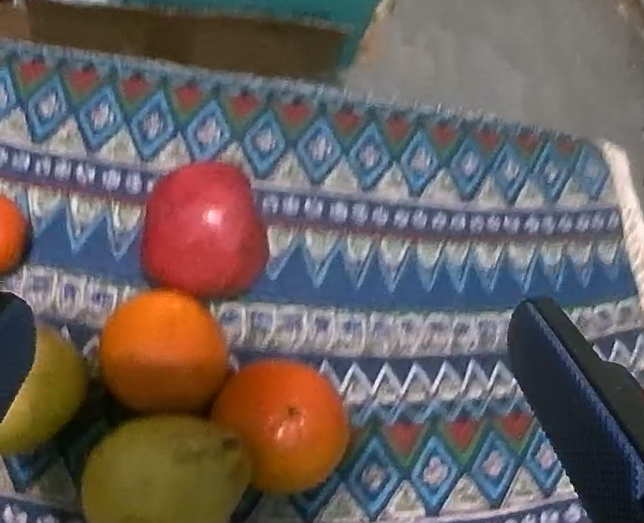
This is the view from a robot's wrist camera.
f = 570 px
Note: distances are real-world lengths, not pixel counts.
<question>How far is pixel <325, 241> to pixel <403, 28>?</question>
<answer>0.873 metres.</answer>
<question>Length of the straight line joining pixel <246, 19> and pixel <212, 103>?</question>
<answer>0.202 metres.</answer>
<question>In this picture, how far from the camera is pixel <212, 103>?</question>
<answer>0.352 metres.</answer>
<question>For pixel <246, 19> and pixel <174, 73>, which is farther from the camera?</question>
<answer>Pixel <246, 19>.</answer>
